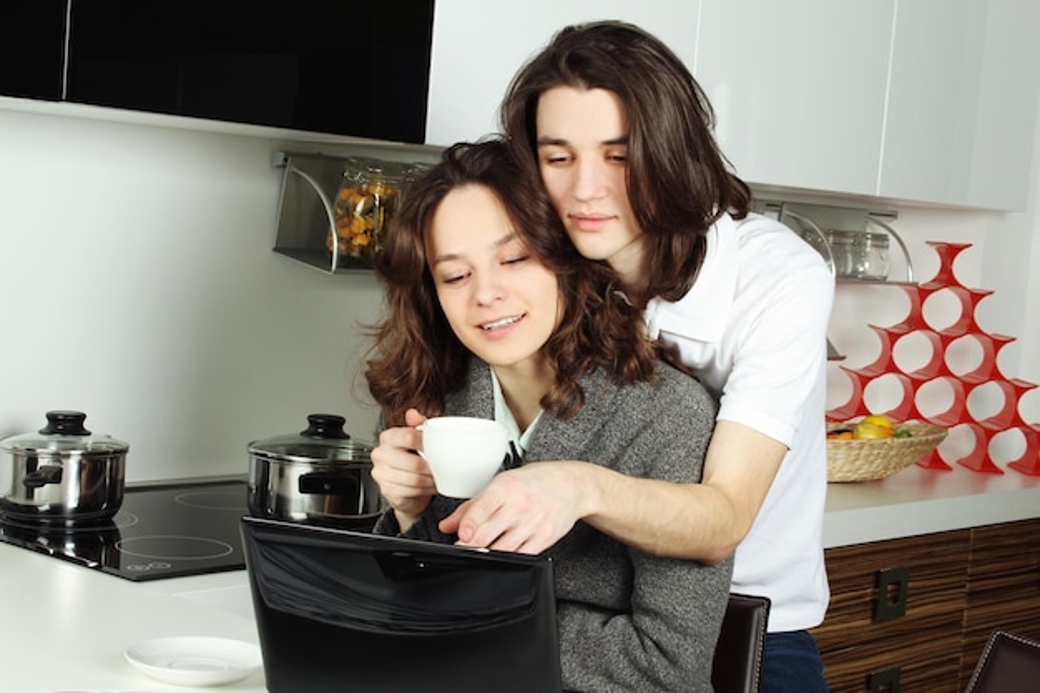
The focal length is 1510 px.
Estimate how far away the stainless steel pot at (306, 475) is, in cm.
228.7
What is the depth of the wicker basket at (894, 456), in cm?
310.9
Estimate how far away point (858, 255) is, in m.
3.502
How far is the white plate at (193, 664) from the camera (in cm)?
145.2
